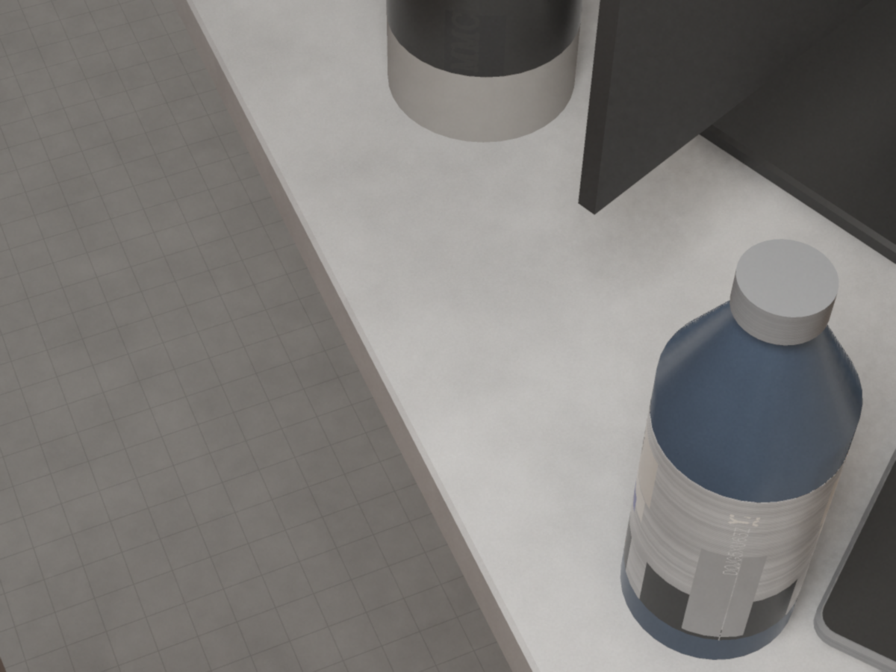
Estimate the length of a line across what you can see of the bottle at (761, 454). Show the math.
Real size ≈ 6.3 cm
Endpoints: (647, 416), (838, 480)
Apparent size = √((838 - 647)² + (480 - 416)²) = 201 px
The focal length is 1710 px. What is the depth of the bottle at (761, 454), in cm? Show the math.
Distance from the camera = focal length × real size / apparent size = 1710 × 6.3 / 201 = 53.6 cm
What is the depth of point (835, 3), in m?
0.663
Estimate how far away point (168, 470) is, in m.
1.544
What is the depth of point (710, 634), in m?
0.601
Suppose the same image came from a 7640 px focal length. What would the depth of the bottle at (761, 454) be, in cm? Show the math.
Distance from the camera = focal length × real size / apparent size = 7640 × 6.3 / 201 = 239.5 cm
